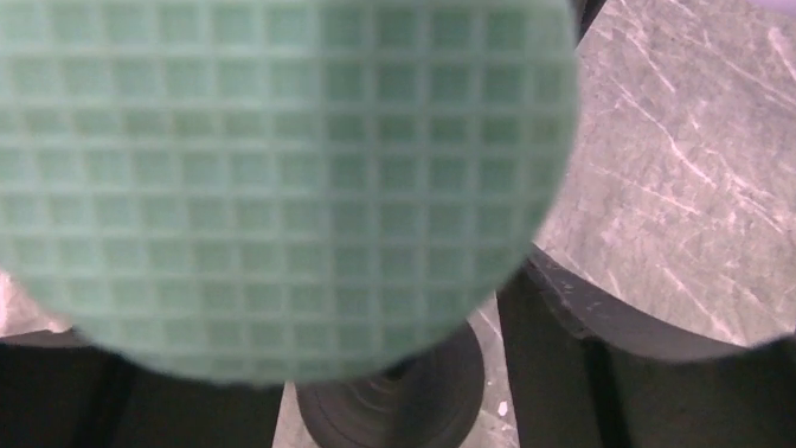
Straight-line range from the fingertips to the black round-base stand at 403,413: 171 mm.
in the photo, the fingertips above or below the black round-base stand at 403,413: Above.
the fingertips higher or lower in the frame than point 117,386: Higher.
